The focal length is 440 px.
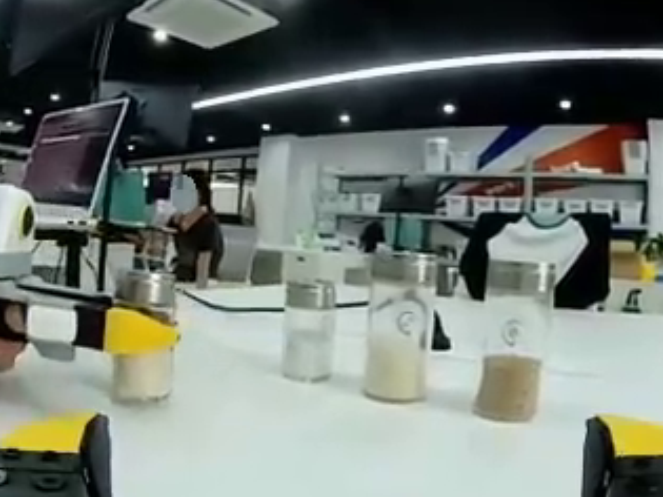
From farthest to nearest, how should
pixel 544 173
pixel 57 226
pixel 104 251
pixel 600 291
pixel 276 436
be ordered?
pixel 544 173
pixel 104 251
pixel 600 291
pixel 57 226
pixel 276 436

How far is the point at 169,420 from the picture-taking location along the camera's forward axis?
0.263 meters

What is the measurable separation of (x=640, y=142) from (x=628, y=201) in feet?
2.307

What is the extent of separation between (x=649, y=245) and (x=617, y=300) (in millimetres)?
585

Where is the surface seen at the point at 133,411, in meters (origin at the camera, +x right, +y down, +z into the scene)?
(-0.135, 0.112, 0.267)

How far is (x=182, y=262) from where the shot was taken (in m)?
2.384

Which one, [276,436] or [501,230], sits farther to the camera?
[501,230]

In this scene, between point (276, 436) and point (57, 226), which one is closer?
point (276, 436)

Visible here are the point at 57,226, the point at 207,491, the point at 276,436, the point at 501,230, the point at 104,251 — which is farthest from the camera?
the point at 104,251

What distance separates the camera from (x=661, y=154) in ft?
12.620

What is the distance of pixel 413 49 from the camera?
13.156 feet

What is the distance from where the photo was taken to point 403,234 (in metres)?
4.022

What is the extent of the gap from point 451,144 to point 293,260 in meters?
2.899

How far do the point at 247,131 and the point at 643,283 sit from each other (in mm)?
5033

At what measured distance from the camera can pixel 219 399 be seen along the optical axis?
1.037 feet

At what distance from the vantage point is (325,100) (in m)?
5.391

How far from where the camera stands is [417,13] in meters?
3.353

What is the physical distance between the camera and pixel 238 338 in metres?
0.521

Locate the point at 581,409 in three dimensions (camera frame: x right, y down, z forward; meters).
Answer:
(0.203, 0.136, 0.306)

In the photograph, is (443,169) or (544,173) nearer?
(544,173)

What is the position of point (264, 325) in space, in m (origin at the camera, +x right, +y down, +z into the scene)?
(-0.095, 0.108, 0.613)

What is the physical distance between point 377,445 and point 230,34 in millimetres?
3679

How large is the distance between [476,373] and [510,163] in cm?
509.3
